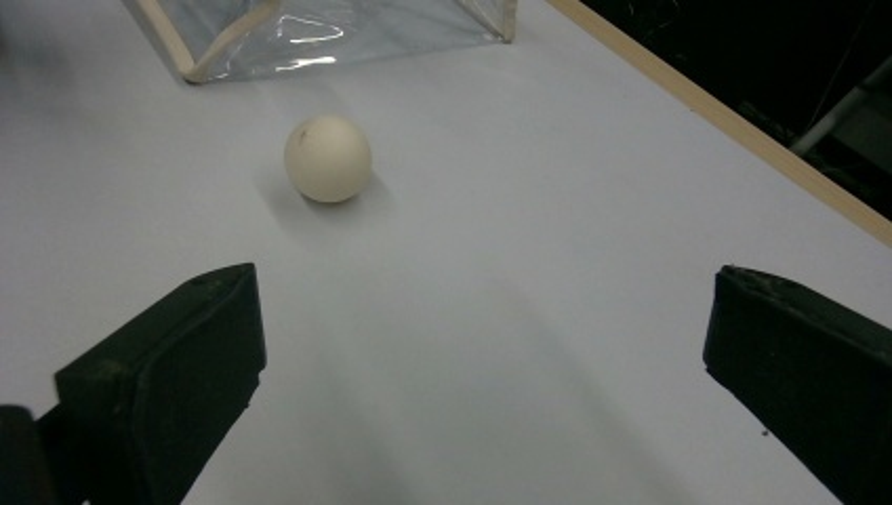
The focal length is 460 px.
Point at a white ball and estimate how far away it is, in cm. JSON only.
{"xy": [327, 148], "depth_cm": 19.4}
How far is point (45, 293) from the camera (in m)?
0.167
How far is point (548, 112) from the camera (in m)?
0.316
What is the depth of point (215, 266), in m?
0.189
